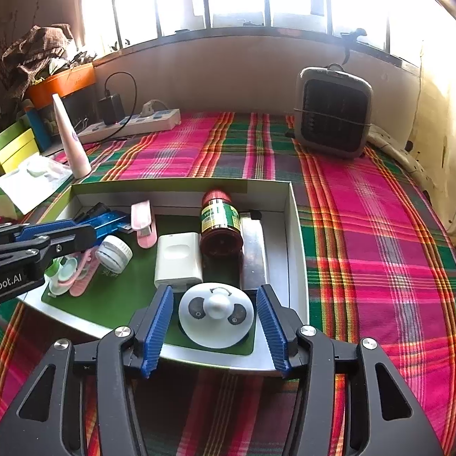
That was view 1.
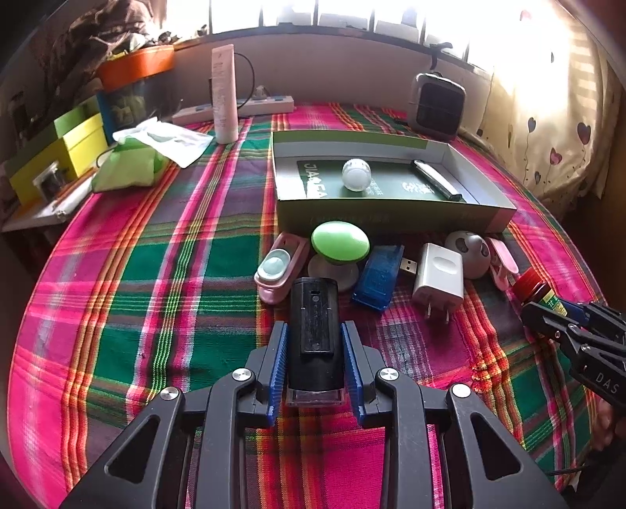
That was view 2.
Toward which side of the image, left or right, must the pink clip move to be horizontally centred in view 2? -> left
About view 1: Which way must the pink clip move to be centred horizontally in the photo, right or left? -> right
